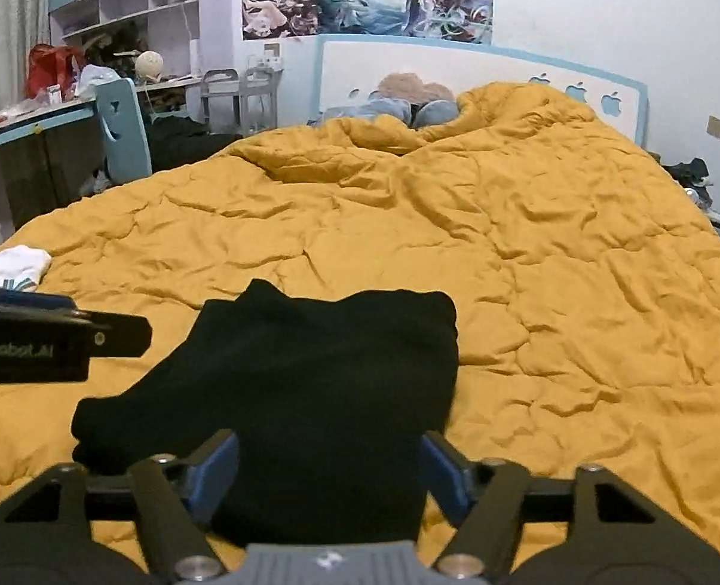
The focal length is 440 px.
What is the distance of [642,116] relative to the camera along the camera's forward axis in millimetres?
1639

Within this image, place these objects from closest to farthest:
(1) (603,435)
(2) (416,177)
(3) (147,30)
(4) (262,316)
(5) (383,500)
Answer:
(5) (383,500) → (1) (603,435) → (4) (262,316) → (2) (416,177) → (3) (147,30)

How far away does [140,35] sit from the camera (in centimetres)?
214.3

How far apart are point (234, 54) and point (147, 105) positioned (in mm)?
542

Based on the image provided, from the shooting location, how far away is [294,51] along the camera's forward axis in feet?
6.643

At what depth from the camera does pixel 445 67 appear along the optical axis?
183.1 centimetres

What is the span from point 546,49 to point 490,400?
190.9 centimetres

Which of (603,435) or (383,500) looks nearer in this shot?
(383,500)

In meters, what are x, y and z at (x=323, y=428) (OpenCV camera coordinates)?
(-0.025, 0.094, 0.301)

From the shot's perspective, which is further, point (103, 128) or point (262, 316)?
point (103, 128)

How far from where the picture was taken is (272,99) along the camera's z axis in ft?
6.508

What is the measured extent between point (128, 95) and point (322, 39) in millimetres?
1115

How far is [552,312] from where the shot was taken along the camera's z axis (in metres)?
0.560

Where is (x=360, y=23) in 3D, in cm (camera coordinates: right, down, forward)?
(2.0, -129.2, 187.3)

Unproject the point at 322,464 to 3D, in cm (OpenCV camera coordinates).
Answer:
(-2.3, 11.0, 27.4)

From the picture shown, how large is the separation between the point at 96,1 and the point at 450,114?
2.241m

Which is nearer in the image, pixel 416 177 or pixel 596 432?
pixel 596 432

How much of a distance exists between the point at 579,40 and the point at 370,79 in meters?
0.998

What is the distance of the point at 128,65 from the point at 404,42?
1.472m

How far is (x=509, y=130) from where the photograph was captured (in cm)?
111.4

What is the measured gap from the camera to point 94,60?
2.244 metres

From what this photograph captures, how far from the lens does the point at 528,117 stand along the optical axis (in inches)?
45.82

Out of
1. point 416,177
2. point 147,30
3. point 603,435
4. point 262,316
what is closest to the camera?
point 603,435
